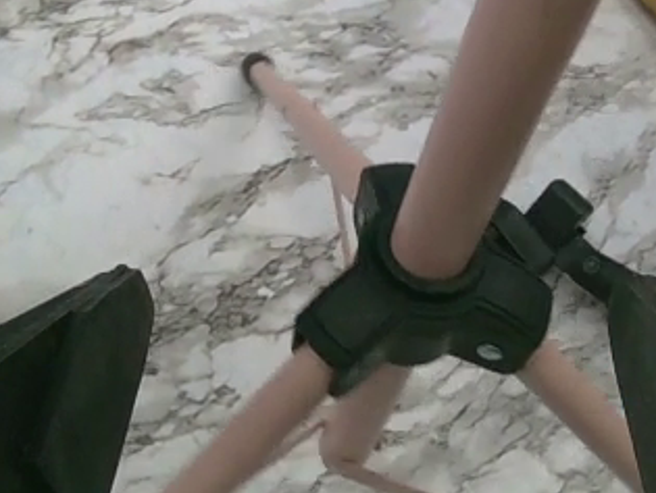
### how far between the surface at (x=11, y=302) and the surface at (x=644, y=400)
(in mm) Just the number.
354

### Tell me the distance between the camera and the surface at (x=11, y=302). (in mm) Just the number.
420

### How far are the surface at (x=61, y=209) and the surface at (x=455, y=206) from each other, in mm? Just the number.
294

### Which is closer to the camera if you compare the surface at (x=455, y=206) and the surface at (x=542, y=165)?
surface at (x=455, y=206)

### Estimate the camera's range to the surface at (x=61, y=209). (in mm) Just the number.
447

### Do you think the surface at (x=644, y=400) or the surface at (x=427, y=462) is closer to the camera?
surface at (x=644, y=400)

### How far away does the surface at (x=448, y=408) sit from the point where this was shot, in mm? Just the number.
414

